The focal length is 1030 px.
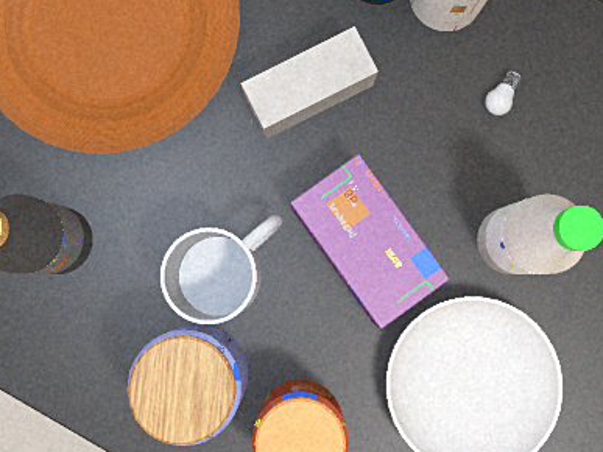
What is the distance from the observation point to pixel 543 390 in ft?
2.93

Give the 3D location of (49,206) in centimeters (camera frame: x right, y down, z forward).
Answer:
(-19.4, -1.5, 79.3)

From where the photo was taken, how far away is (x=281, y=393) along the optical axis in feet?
2.71

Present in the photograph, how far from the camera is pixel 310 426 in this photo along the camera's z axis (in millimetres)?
787

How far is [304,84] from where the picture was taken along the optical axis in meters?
0.86

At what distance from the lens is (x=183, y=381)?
77.5 centimetres

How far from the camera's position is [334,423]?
0.79 metres

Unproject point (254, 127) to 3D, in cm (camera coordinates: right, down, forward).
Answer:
(-4.2, -8.9, 92.5)

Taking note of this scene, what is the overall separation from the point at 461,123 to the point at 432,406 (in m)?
0.25

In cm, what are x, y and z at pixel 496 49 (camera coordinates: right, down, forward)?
(17.6, -16.0, 92.9)

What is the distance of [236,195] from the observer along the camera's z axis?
0.92 metres

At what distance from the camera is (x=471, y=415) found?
909mm

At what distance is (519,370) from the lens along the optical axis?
90.7 centimetres

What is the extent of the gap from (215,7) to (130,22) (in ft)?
0.26
